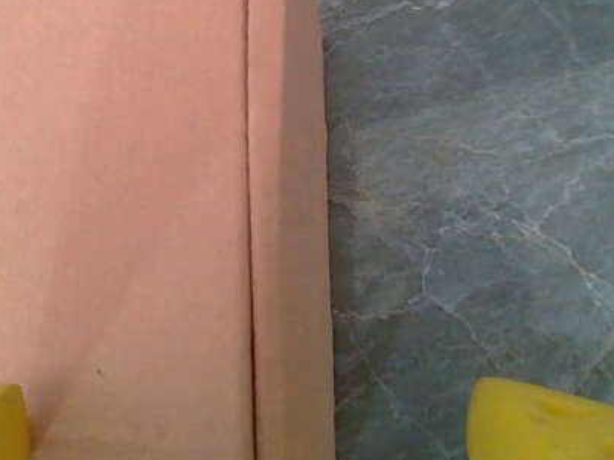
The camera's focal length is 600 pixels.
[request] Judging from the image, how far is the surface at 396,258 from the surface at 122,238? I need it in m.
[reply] roughly 0.060 metres
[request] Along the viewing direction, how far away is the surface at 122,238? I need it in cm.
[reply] roughly 9.4 centimetres
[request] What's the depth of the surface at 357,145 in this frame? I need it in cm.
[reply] roughly 13.2 centimetres
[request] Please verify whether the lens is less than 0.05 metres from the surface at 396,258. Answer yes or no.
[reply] no
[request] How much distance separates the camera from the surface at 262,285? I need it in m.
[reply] roughly 0.090 metres
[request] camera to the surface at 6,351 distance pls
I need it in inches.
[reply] roughly 3.8 inches
